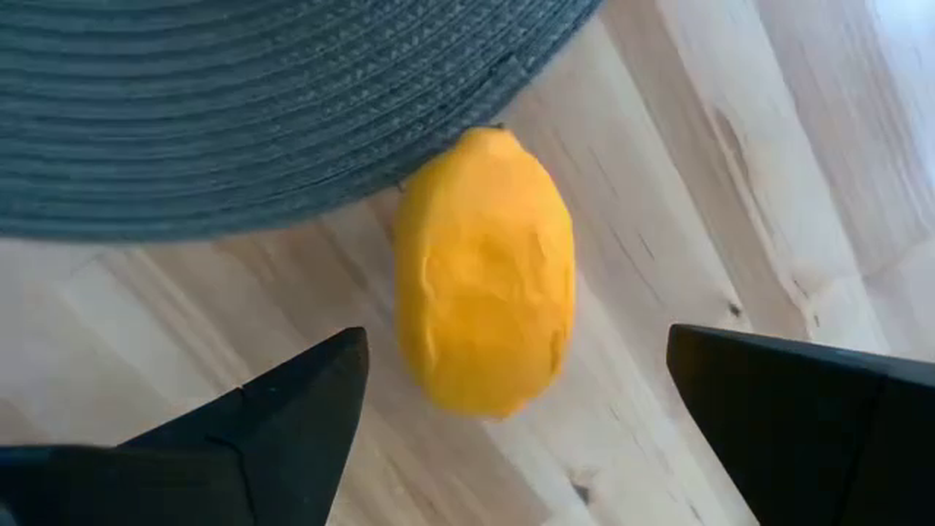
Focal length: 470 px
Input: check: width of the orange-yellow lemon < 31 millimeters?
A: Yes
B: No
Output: B
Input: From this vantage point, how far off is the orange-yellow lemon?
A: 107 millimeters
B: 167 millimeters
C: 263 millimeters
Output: A
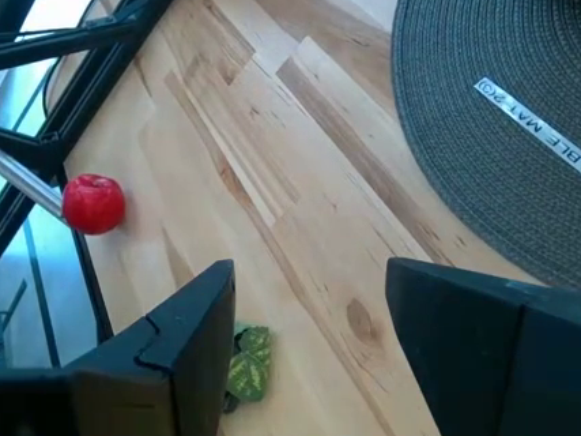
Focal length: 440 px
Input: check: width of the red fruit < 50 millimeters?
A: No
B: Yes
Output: A
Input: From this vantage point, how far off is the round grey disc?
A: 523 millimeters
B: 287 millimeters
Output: B
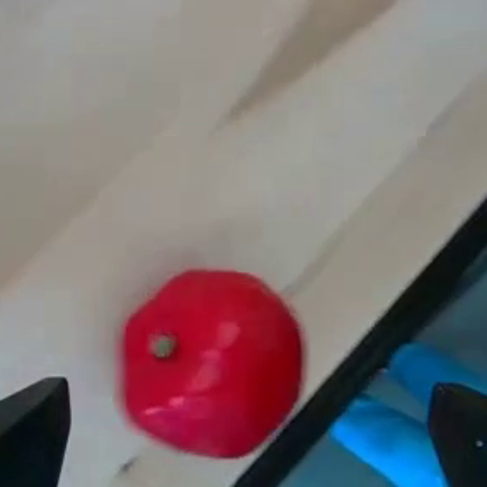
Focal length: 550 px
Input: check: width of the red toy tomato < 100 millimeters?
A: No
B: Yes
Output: B
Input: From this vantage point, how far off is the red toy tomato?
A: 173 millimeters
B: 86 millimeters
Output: A
